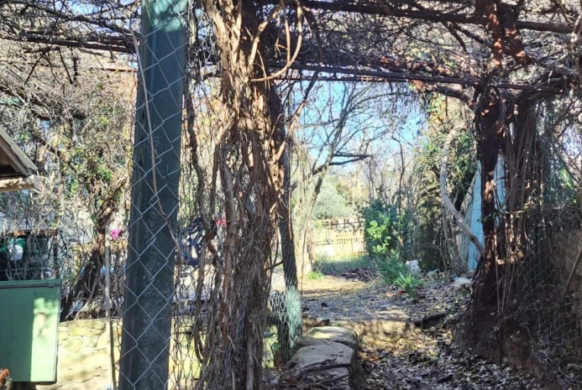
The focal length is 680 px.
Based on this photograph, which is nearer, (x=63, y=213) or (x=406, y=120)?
(x=63, y=213)

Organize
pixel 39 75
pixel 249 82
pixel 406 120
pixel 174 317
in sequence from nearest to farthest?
pixel 174 317
pixel 249 82
pixel 39 75
pixel 406 120

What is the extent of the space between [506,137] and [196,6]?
15.1 feet

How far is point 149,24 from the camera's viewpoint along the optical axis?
2.39m

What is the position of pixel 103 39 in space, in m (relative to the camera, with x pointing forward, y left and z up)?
(6.31, 1.77, 1.48)

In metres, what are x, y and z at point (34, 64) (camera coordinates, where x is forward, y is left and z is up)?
(6.87, 2.66, 1.36)

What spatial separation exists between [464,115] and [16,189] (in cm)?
677

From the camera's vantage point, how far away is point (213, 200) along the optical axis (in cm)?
309

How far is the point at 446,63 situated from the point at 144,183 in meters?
5.76

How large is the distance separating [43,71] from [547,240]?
6703 millimetres

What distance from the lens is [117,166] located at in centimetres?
981

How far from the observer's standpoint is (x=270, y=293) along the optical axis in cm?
503

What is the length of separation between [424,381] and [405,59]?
3.37 m

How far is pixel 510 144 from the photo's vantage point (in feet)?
22.8

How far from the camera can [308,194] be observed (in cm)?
1376

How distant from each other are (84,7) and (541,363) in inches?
203

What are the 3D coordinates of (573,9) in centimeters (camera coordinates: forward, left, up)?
(575, -232, 153)

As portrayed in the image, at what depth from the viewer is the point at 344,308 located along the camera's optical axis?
11.8 metres

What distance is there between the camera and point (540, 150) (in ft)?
21.3

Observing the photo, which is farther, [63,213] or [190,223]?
[63,213]

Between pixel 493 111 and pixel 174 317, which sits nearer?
pixel 174 317

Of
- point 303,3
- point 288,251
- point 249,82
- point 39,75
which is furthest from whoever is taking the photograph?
point 39,75

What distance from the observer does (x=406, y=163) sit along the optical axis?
17955mm
